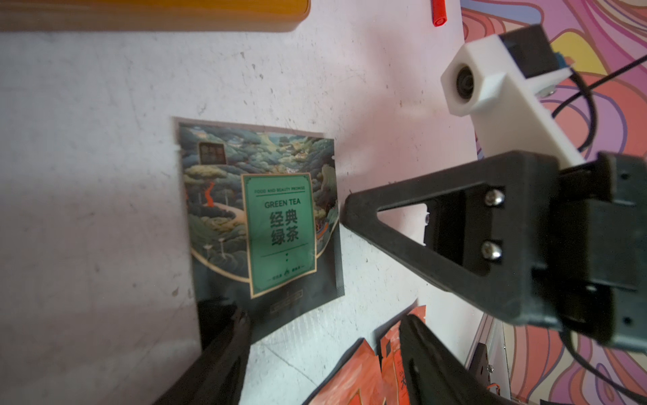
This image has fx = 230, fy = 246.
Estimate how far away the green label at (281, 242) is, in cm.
10.6
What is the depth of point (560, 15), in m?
0.396
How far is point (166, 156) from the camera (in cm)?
8.1
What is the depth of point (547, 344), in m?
0.484
